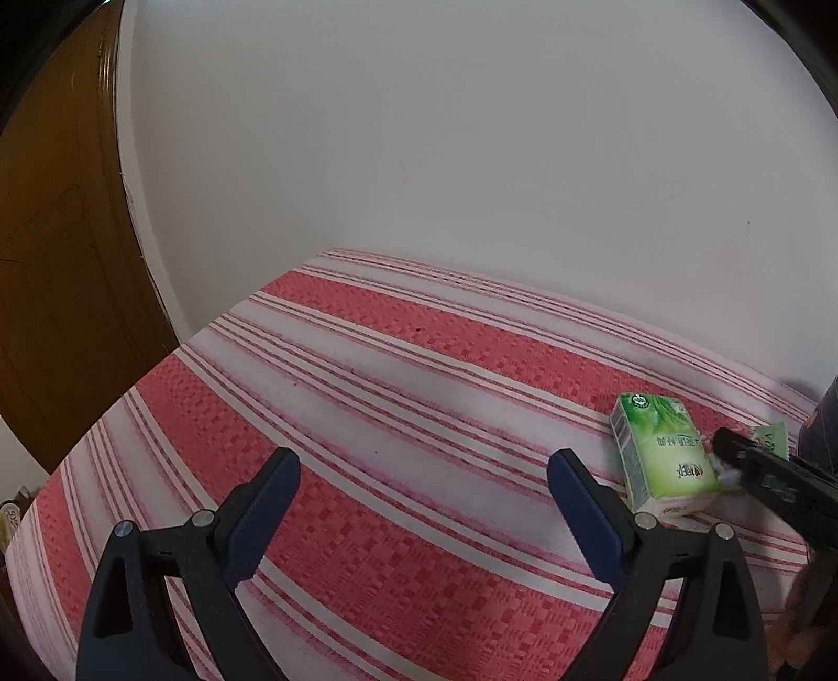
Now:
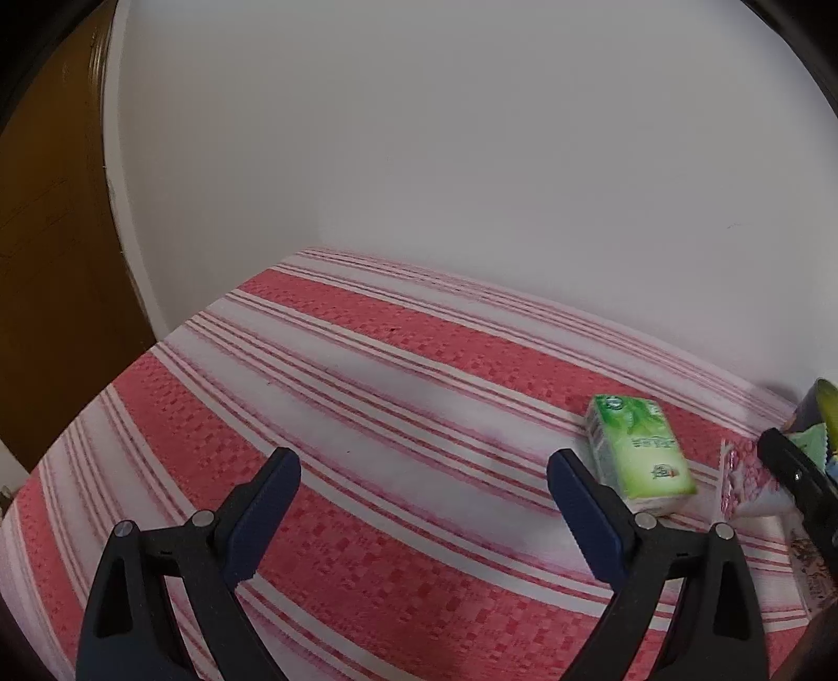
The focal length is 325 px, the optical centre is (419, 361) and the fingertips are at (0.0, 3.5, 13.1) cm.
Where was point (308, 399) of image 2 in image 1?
[334, 400]
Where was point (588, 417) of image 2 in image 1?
[613, 415]
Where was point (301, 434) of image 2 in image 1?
[327, 434]
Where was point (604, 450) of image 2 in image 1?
[629, 449]
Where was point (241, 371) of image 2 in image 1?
[266, 372]
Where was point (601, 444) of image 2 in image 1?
[627, 443]
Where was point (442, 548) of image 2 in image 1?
[468, 547]
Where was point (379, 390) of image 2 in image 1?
[405, 389]
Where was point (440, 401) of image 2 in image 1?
[467, 400]
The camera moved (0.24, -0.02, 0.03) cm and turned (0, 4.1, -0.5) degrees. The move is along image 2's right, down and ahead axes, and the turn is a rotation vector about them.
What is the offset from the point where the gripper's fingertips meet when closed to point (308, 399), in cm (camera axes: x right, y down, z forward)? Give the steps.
Match in image 1: (334, 400)
Lens distortion: small
Without the rotation = (334, 400) rotated by (0, -4.1, 0.5) degrees = (308, 400)
Parallax in y = 400 − 399 = 1 px, too small to triangulate
Depth by eye ≈ 21.0 cm
Right of the camera ≈ -7.5 cm
Down from the camera ≈ 2.6 cm
Offset = (right, down, depth) − fingertips = (-7.5, 2.6, 21.0) − (0.0, 3.5, 13.1) = (-7.5, -0.9, 7.9) cm
If I closed now, would that point be between the fingertips? no
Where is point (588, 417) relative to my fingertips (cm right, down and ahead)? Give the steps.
Match in image 1: (613, 415)
Lens distortion: too large to triangulate
Depth by eye ≈ 19.1 cm
Right of the camera ≈ 11.1 cm
Down from the camera ≈ 3.7 cm
Offset = (right, down, depth) − fingertips = (11.1, 3.7, 19.1) − (0.0, 3.5, 13.1) = (11.1, 0.2, 6.0) cm
If I closed now, would that point be between the fingertips? no
